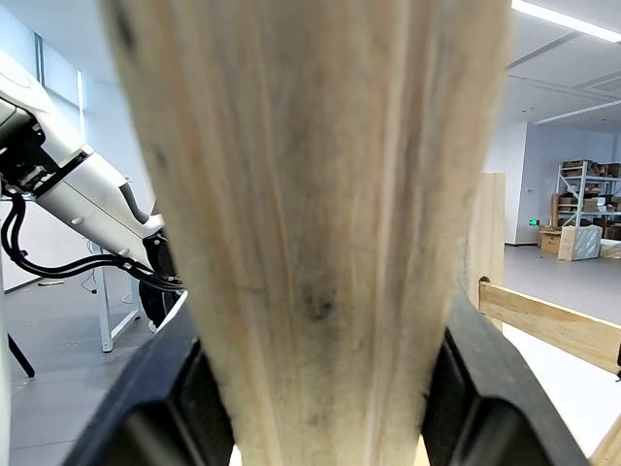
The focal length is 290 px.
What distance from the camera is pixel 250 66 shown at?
43 mm

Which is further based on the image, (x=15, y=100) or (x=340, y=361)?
(x=15, y=100)

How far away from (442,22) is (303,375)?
0.212ft

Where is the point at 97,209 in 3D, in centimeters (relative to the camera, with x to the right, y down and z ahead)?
(-22.9, -4.0, 30.2)

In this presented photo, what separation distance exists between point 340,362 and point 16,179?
1.196ft

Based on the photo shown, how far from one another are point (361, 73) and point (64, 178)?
1.147 ft

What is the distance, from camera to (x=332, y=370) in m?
0.06

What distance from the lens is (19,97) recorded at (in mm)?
249

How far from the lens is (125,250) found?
0.32 m

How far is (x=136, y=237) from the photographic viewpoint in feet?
1.06

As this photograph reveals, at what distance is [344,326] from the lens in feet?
0.19

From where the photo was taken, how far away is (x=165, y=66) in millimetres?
42

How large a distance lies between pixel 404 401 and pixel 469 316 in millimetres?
23

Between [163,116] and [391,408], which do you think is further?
[391,408]

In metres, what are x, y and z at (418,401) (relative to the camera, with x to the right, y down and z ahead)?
(0.021, 0.033, 0.064)

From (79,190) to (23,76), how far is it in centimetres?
10.5

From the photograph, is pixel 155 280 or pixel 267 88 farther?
pixel 155 280

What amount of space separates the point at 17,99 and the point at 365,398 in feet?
1.19

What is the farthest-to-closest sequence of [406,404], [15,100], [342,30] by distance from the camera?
1. [15,100]
2. [406,404]
3. [342,30]

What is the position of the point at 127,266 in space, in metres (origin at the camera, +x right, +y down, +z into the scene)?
(-0.215, 0.020, 0.328)

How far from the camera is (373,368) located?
6.0 cm

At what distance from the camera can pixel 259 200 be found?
0.05 meters

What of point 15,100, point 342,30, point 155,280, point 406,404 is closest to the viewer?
point 342,30
